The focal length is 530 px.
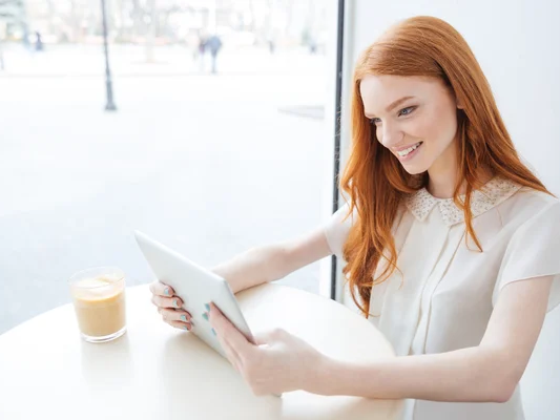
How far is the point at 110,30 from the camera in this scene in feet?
16.0

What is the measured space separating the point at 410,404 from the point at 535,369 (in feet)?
1.35

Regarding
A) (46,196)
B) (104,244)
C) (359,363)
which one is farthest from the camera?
(46,196)

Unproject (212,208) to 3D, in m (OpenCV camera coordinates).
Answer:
(-0.49, -0.01, 3.92)

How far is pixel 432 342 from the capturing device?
1.04 meters

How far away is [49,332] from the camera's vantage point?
1003 millimetres

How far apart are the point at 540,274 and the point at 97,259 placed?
256 cm

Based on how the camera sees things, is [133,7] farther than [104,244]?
Yes

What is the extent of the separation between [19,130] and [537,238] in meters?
5.74

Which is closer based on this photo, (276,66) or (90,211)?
(90,211)

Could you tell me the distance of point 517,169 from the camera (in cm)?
99

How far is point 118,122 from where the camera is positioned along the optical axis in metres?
6.29

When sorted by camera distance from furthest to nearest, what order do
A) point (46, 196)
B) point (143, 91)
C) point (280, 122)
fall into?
point (143, 91), point (280, 122), point (46, 196)

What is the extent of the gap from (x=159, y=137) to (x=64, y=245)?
9.57 ft

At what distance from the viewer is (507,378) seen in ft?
2.63

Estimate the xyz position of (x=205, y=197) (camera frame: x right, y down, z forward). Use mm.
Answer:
(-582, -94, 4163)

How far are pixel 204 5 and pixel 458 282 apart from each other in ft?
11.7

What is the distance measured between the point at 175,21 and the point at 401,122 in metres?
4.59

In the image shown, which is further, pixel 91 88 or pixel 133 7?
pixel 91 88

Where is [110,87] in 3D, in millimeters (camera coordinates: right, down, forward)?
(-1985, -1437, 6276)

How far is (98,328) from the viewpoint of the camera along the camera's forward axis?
0.94m

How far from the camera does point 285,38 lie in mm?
6312

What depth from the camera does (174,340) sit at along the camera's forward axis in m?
0.97
